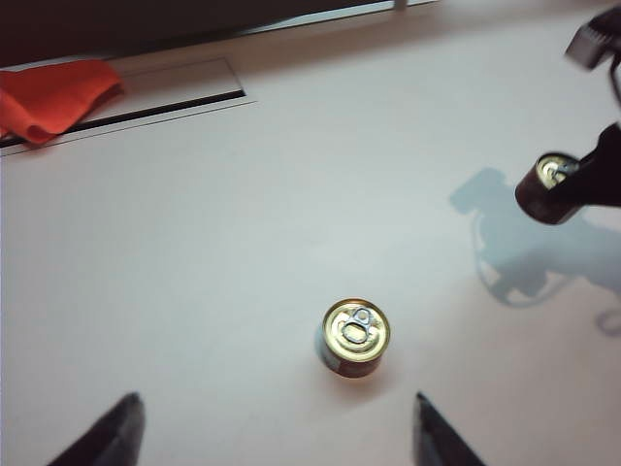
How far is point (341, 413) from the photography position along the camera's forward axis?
13.58 inches

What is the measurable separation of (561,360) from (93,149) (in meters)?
0.524

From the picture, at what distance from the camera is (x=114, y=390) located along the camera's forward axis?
34.7 cm

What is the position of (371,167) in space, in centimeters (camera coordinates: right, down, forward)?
(6.1, -7.8, 51.3)

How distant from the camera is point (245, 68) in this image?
61.9cm

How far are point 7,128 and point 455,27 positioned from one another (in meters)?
0.650

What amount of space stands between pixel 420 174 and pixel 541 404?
0.867 ft

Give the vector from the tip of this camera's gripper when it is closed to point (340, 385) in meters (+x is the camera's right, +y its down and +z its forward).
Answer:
(0.027, 0.085, 0.263)

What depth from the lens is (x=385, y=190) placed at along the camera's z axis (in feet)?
1.613

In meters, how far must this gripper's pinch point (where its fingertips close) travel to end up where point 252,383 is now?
0.277

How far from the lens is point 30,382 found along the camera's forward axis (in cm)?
34.8

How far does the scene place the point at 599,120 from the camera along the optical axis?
0.585m

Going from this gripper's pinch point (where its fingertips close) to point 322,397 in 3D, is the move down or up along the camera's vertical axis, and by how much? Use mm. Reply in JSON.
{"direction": "down", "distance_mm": 92}

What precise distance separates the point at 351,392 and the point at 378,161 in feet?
0.896

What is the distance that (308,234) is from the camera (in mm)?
449

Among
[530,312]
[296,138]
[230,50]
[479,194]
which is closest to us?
[530,312]

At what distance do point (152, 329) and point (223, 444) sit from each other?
0.115 m

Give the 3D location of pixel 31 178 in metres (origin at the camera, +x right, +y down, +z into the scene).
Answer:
(-0.310, -0.061, 0.477)

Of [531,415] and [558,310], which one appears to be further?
[558,310]

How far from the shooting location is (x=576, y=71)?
2.151ft

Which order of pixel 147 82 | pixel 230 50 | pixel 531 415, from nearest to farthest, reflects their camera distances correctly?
pixel 531 415, pixel 147 82, pixel 230 50

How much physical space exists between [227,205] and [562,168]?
31.6cm

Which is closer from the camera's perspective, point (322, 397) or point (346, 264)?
point (322, 397)

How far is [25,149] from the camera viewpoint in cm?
50.2

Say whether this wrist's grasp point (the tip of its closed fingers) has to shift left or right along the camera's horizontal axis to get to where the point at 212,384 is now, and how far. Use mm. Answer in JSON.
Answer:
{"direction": "left", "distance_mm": 75}

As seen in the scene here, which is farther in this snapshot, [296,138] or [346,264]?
[296,138]

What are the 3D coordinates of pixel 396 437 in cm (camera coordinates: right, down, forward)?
(5.9, 15.4, 33.6)
